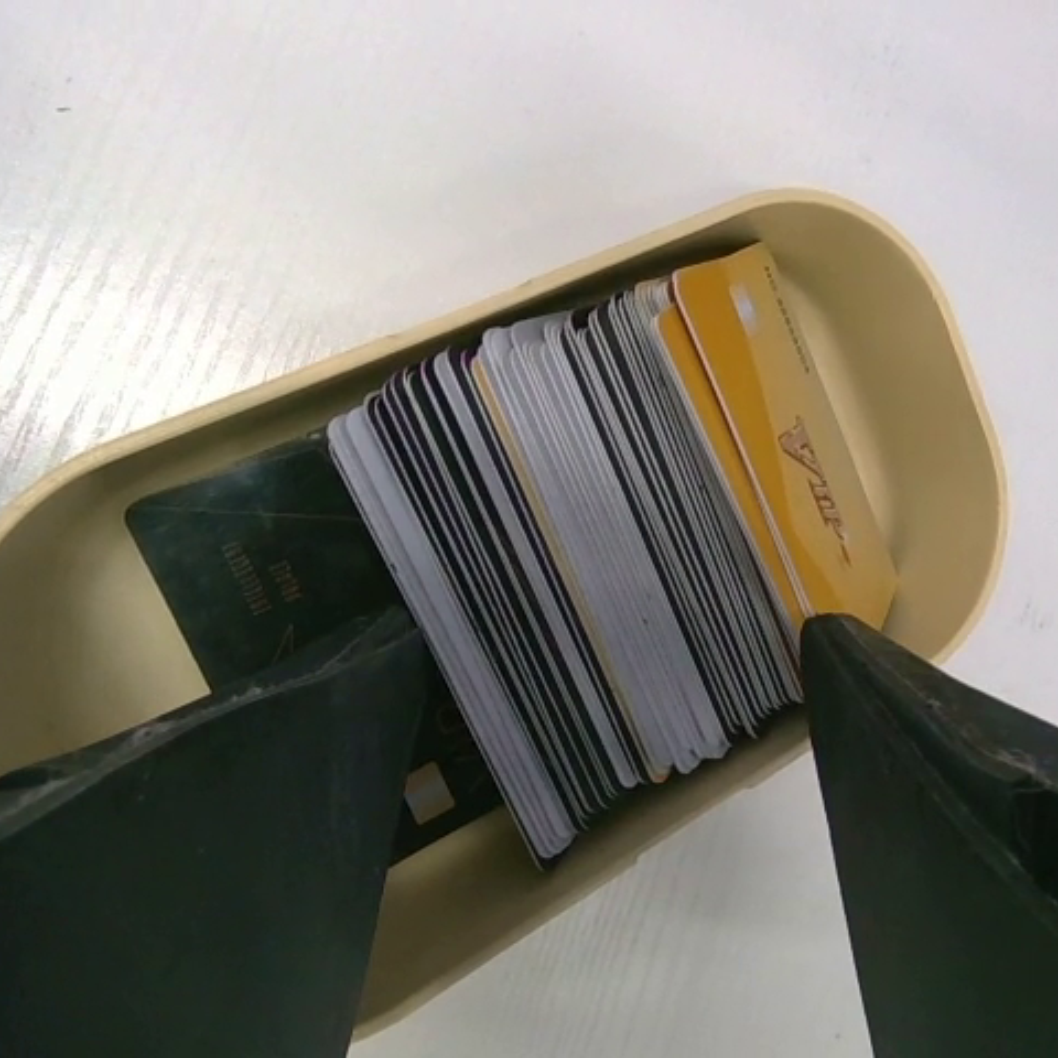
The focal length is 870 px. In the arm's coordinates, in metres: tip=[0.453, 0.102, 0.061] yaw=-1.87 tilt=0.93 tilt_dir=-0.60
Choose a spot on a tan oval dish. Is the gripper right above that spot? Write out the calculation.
Tan oval dish: pixel (56, 649)
Spot straight below the gripper: (606, 621)
Offset right in the picture ≈ -0.091 m
Offset up in the picture ≈ -0.004 m
Picture right, in the arm's axes = (cos(yaw), sin(yaw)) = (cos(-1.87), sin(-1.87)) = (-0.295, -0.956)
Picture up, in the arm's axes = (-sin(yaw), cos(yaw)) = (0.956, -0.295)
Move = offset right × picture right + offset up × picture up = -0.091 × (-0.295, -0.956) + (-0.004) × (0.956, -0.295) = (0.023, 0.088) m
Target = tip + move = (0.453, 0.102) + (0.023, 0.088) = (0.476, 0.190) m
Distance to move = √(0.023² + 0.088²) = 0.091 m
Lined up (within 0.02 m)? 0.091 ≥ 0.02, so no
